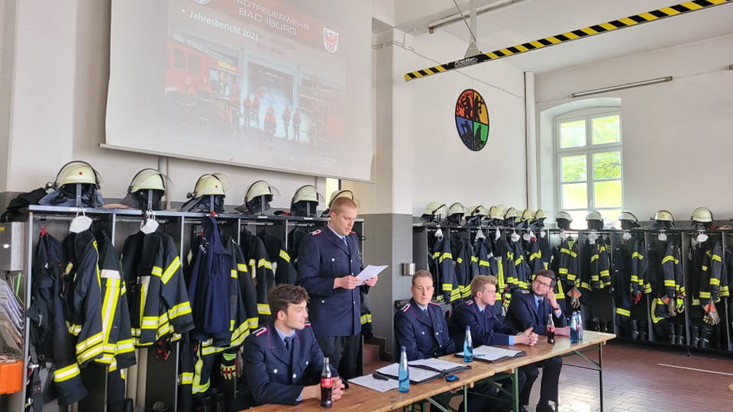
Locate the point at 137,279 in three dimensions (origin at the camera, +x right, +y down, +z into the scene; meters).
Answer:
(-1.64, 0.53, 3.89)

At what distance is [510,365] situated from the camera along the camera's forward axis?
3.39m

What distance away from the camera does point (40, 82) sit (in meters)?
3.73

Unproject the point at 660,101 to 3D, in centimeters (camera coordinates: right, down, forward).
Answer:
(463, -164, 855)

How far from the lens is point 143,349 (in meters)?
4.31

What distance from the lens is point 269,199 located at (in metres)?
4.95

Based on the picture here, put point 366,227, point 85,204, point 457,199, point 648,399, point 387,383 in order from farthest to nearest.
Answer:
point 457,199
point 366,227
point 648,399
point 85,204
point 387,383

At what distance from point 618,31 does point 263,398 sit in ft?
25.3

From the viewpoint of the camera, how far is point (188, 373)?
13.5 feet

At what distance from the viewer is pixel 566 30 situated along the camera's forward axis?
8.00 meters

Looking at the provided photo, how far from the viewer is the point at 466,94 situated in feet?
27.6

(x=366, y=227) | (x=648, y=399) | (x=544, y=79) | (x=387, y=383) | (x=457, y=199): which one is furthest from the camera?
(x=544, y=79)

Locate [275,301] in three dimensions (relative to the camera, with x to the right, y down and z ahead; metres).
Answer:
(-0.47, 0.49, 2.79)

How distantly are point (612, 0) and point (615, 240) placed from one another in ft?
11.7

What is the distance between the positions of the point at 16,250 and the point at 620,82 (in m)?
8.86

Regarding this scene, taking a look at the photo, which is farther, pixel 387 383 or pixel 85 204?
pixel 85 204

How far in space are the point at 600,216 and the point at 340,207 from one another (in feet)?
20.2

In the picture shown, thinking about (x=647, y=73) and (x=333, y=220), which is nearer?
(x=333, y=220)

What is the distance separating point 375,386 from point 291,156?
2940mm

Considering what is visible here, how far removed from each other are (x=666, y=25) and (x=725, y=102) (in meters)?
1.48

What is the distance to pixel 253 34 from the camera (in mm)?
4980

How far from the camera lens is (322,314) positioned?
3.78m
